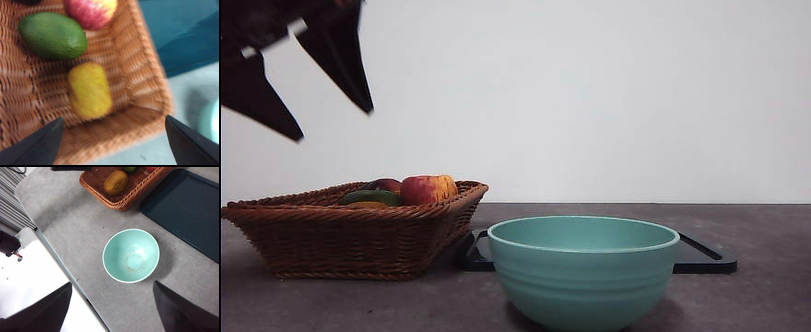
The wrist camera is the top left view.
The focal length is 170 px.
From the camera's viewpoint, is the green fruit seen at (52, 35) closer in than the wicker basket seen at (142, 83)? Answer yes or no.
yes
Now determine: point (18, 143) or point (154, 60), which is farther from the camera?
point (154, 60)
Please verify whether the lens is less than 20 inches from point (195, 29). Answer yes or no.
yes
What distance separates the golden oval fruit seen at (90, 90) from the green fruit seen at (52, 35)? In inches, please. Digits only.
3.0
